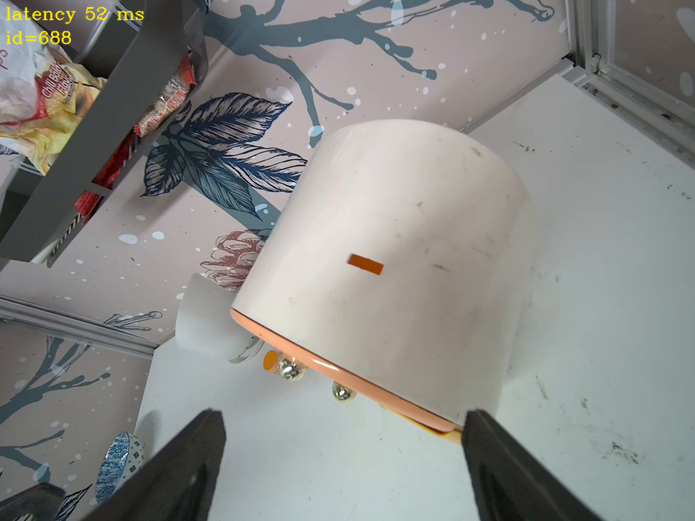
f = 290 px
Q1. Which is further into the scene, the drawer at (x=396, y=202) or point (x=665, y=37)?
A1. Point (x=665, y=37)

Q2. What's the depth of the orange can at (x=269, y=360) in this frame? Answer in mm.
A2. Approx. 500 mm

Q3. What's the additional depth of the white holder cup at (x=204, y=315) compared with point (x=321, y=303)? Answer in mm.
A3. Approx. 308 mm

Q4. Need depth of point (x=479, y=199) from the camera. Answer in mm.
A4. Approx. 195 mm

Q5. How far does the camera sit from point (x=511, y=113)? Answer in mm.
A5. Approx. 462 mm

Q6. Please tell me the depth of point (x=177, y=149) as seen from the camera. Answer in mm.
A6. Approx. 506 mm

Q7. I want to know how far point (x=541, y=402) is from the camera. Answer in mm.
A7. Approx. 296 mm

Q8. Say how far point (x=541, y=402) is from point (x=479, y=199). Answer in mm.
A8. Approx. 223 mm

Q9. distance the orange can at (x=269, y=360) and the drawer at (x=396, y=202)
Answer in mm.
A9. Approx. 401 mm

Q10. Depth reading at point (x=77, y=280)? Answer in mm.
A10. Approx. 679 mm

